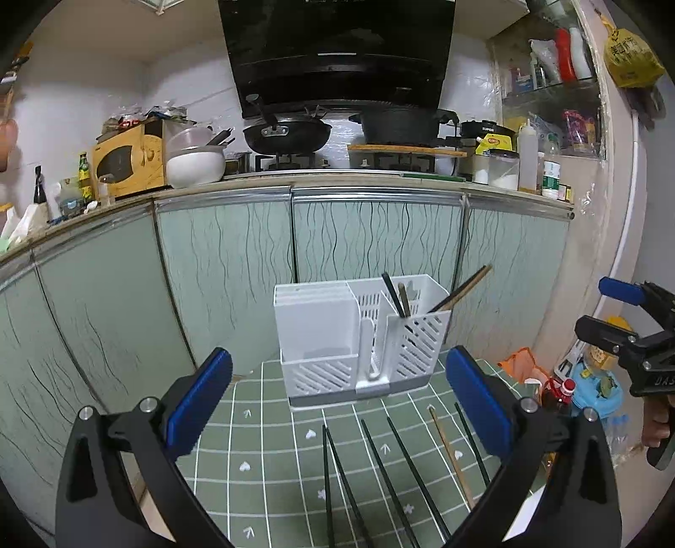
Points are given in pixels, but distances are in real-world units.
The estimated distance from pixel 476,276 to pixel 147,430 is 0.347 m.
Of the two, pixel 147,430 and pixel 379,433, the farther is pixel 379,433.
Between pixel 476,276 and pixel 271,225, the lens is nearest to pixel 476,276.
Taking depth into account, pixel 407,226 and pixel 316,324 are 0.419 m apart.
Between pixel 407,226 and pixel 307,477, the one lying at greater depth is pixel 407,226.
Looking through the camera, pixel 316,324 is about 0.331 m away.
